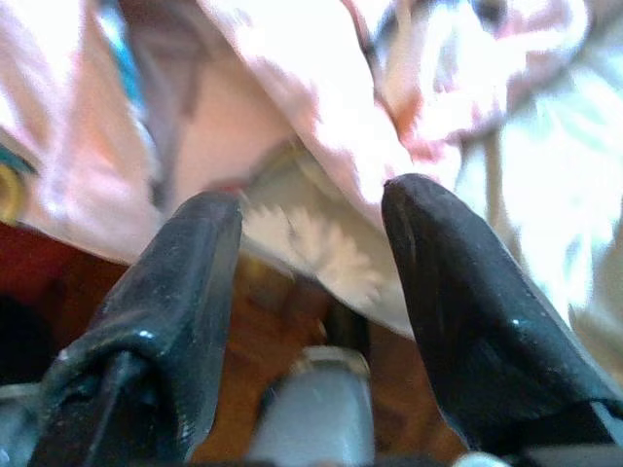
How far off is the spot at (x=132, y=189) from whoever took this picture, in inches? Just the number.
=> 8.6
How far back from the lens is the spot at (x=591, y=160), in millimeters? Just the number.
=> 200
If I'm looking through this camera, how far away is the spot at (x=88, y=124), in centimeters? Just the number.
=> 19.2
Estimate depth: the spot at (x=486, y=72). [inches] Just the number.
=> 7.1
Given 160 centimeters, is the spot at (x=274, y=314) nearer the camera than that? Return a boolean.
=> true
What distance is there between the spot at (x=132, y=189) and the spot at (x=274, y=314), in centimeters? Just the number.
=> 62.0
